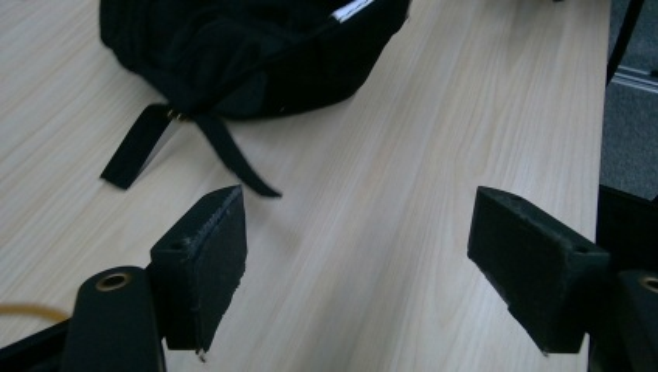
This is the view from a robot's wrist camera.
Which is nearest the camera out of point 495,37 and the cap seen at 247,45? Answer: The cap seen at 247,45.
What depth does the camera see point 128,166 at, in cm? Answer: 22.5 cm.
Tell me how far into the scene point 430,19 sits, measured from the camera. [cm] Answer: 28.9 cm.
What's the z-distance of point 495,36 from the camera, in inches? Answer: 10.9 in.
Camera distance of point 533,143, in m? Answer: 0.225 m.
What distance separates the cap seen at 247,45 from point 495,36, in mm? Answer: 201 mm.
